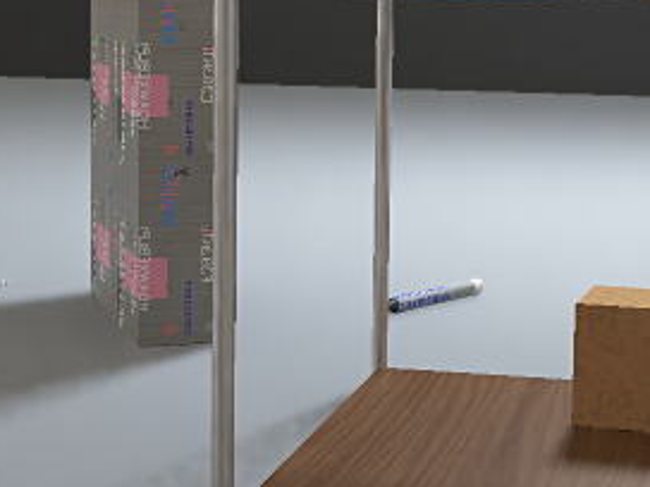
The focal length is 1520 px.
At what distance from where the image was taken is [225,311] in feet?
1.902

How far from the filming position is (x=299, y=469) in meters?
0.662

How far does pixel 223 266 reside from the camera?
57.7 cm

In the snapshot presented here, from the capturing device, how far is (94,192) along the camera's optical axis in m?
1.066

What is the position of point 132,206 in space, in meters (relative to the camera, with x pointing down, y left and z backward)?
(-0.023, 0.115, -0.927)

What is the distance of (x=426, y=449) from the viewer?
688mm

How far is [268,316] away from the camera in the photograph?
1012 millimetres

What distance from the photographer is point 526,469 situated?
25.95 inches

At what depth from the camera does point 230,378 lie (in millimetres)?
585

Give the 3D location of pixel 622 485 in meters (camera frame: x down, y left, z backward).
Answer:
(0.102, -0.125, -0.636)

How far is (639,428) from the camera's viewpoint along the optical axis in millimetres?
712

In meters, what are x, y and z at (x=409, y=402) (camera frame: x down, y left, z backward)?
(0.080, -0.043, -0.767)
